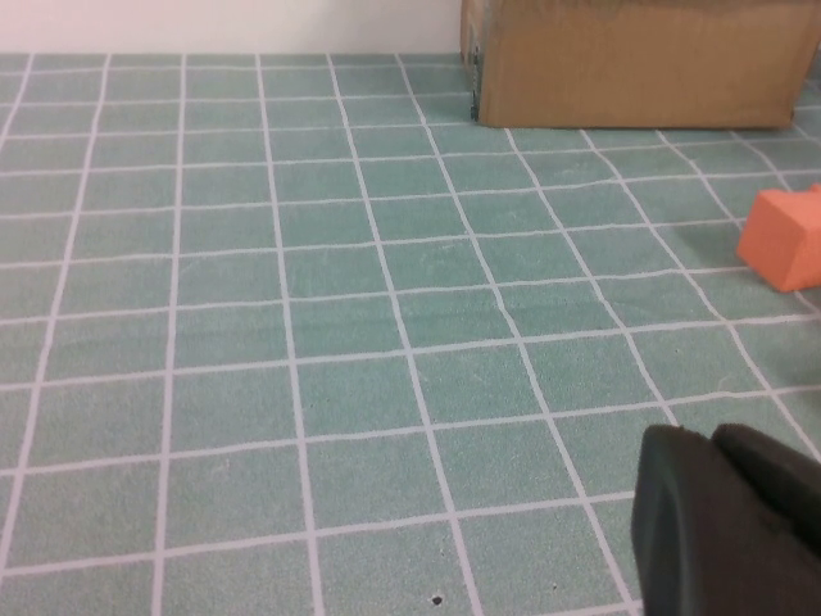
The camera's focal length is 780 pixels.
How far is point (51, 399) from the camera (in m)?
0.298
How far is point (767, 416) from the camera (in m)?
0.315
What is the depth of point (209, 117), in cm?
47.0
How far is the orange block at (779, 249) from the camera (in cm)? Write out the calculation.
True span ≈ 4.7 cm
Opposite edges: (779, 190), (779, 290)
Span in the image = 290 - 190 = 100 px
Depth = focal length · true span / span in the image = 780 · 4.7 / 100 = 36.7 cm
